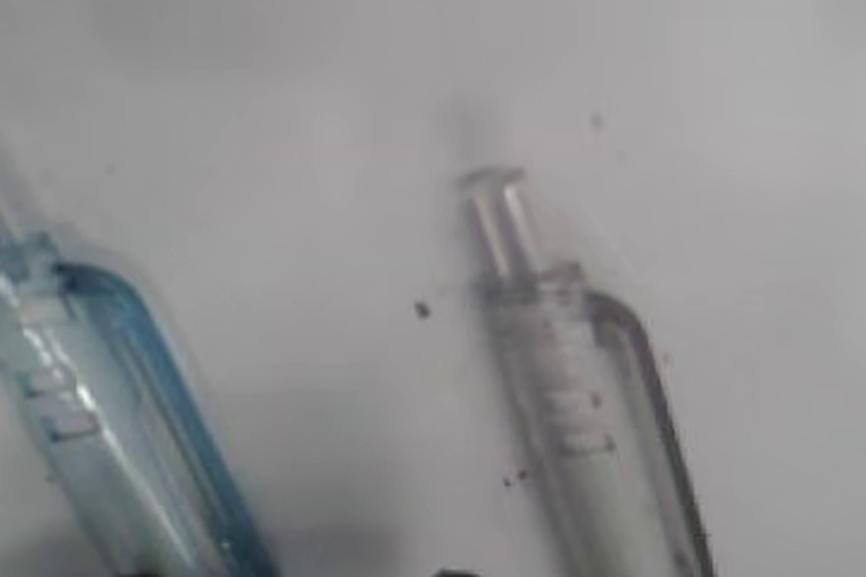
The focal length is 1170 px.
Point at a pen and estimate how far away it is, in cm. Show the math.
Position in the image: (572, 348)
Endpoints: (552, 520), (688, 475)
Apparent span = √((688 − 552)² + (520 − 475)²) = 143 px
Physical span ≈ 1.5 cm
Depth = focal length × physical span ÷ apparent span = 1170 × 1.5 ÷ 143 = 12.3 cm
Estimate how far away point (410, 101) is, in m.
0.122
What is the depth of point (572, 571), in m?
0.132
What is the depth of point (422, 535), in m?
0.129
